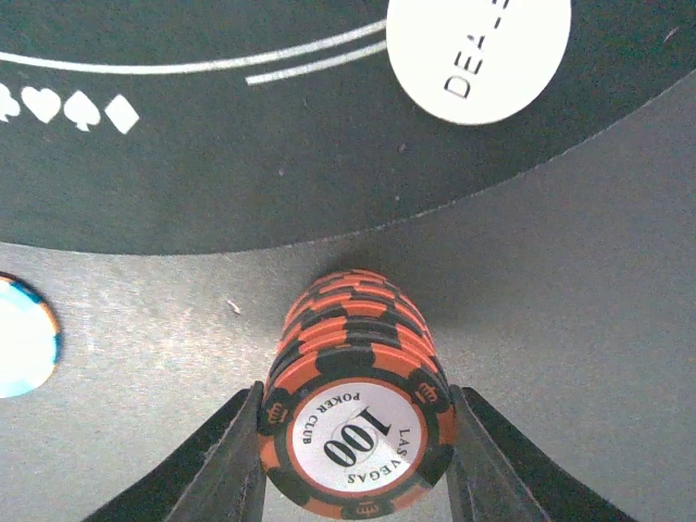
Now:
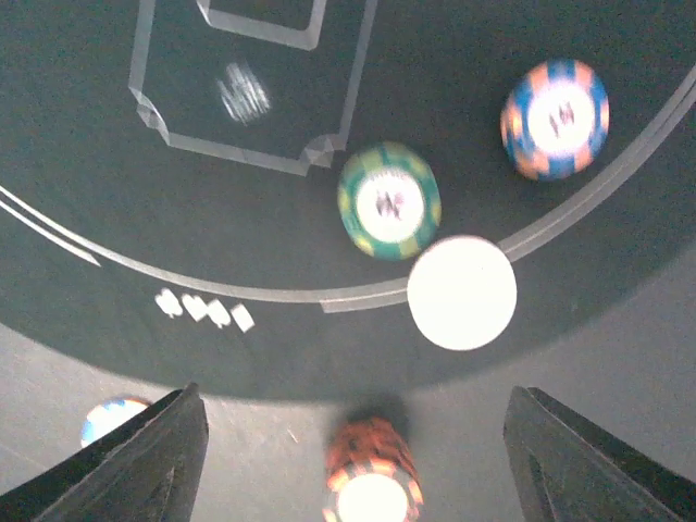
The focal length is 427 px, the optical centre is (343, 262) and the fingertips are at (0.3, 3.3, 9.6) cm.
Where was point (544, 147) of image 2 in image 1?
out of view
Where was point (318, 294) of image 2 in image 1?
[235, 56]
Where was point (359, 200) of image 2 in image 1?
out of view
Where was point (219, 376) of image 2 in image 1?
[99, 216]
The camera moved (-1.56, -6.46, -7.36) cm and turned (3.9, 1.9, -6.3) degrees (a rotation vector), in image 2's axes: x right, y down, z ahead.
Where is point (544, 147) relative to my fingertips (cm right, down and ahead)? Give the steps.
Match in image 1: out of view, so can't triangulate
Depth ≈ 17.1 cm
Right of the camera = (x - centre x) × depth / focal length = (544 - 343) × 17.1 / 427 = 8.0 cm
Down from the camera = (y - centre y) × depth / focal length = (147 - 262) × 17.1 / 427 = -4.6 cm
From the fingertips = (right, down, depth) - fingertips = (8.0, -4.6, 17.1) - (0.3, 3.3, 9.6) = (7.7, -7.9, 7.5) cm
Between the fingers? no
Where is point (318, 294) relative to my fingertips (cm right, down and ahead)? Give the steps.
Match in image 1: (235, 56)
Lens distortion: small
Corrected for the turn = (235, 56) rotated by (-3.9, -1.9, 6.3) degrees = (245, 78)
Shift in y = 78 - 294 = -216 px
Pixels from centre = 78 - 262 = -184 px
Depth = (focal length × move down - pixels from centre × move ahead) / shift = (427 × (-6.46) - (-184) × (-7.36)) / (-216) = (-2758.42 - 1354.24) / (-216) = -4112.66 / (-216) = 19.0 cm
Right of the camera = (x - centre x) × depth / focal length = (318 - 343) × 19.0 / 427 = -1.1 cm
Down from the camera = (y - centre y) × depth / focal length = (294 - 262) × 19.0 / 427 = 1.4 cm
From the fingertips = (right, down, depth) - fingertips = (-1.1, 1.4, 19.0) - (0.3, 3.3, 9.6) = (-1.4, -1.9, 9.4) cm
Between the fingers? no
